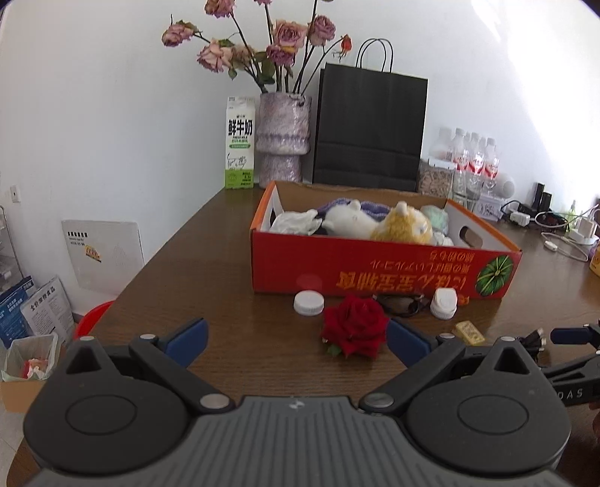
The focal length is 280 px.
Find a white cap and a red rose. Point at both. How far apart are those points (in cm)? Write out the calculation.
White cap: pixel (309, 303), depth ≈ 27.2 cm
Red rose: pixel (355, 325), depth ≈ 21.9 cm
Difference in the image plane ≈ 3.6 cm
Depth difference = 27.2 - 21.9 = 5.3 cm
Total distance = √(difference in the image plane² + depth difference²) = √(3.6² + 5.3²) = 6.4 cm
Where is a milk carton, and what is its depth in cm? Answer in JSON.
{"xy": [240, 109], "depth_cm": 61.0}
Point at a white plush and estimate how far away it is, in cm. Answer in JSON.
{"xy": [344, 220], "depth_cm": 32.6}
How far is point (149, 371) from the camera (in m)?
0.072
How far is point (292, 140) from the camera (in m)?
0.618
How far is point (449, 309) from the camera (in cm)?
26.5
